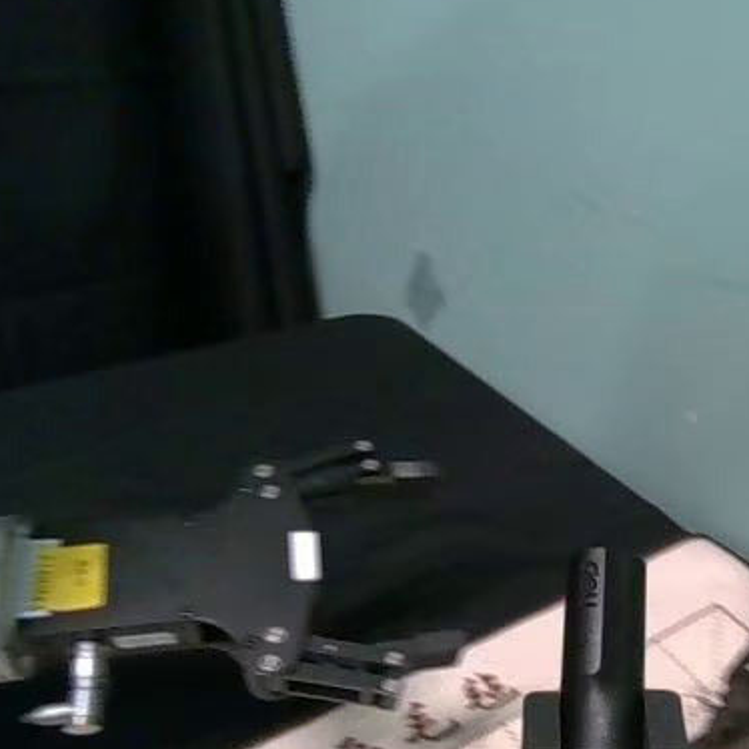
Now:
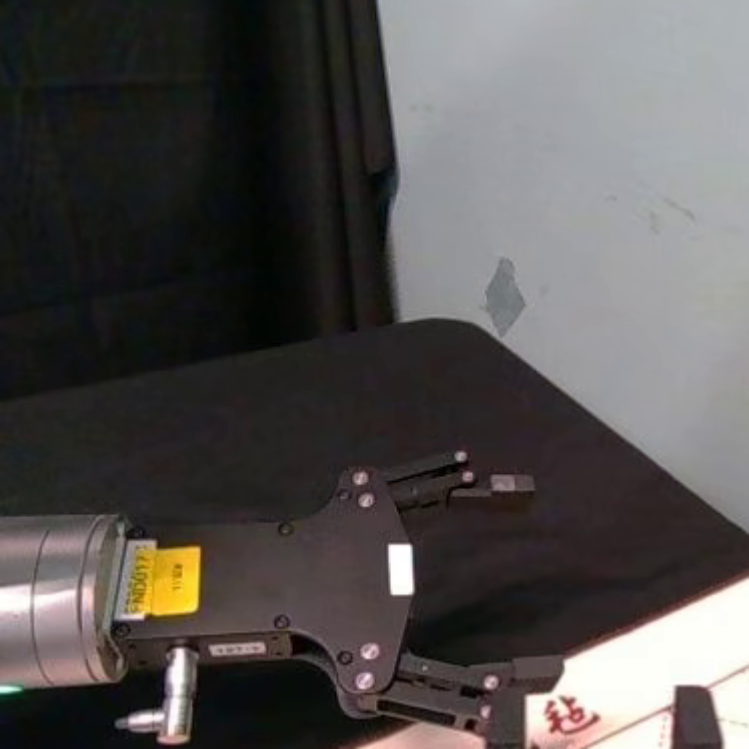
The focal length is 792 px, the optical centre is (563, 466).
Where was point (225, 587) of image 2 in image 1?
[129, 581]
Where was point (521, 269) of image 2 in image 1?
[438, 262]
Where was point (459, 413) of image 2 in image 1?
[380, 407]
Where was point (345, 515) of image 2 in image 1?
[248, 507]
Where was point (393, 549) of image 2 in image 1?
[296, 537]
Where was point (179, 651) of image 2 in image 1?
[83, 645]
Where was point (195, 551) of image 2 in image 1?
[101, 548]
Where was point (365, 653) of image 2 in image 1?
[269, 637]
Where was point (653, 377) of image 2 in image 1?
[567, 364]
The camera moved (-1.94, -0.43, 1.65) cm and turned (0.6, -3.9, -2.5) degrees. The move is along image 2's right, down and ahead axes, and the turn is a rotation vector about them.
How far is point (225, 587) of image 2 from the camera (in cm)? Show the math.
In image 1: (129, 581)
Lens distortion: small
Corrected for the turn = (129, 581) rotated by (-0.6, 3.9, 2.5) degrees = (192, 568)
Shift in x = 192 − 225 = -33 px
Pixels from centre = 192 − 563 = -371 px
Depth = (focal length × move right − pixels from centre × move ahead) / shift = (792 × (-1.94) − (-371) × 1.65) / (-33) = (-1536.48 − (-612.15)) / (-33) = -924.33 / (-33) = 28.0 cm
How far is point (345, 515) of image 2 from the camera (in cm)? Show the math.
In image 1: (248, 507)
Lens distortion: small
Corrected for the turn = (248, 507) rotated by (-0.6, 3.9, 2.5) degrees = (307, 502)
Shift in x = 307 − 345 = -38 px
Pixels from centre = 307 − 563 = -256 px
Depth = (focal length × move right − pixels from centre × move ahead) / shift = (792 × (-1.94) − (-256) × 1.65) / (-38) = (-1536.48 − (-422.4)) / (-38) = -1114.08 / (-38) = 29.3 cm
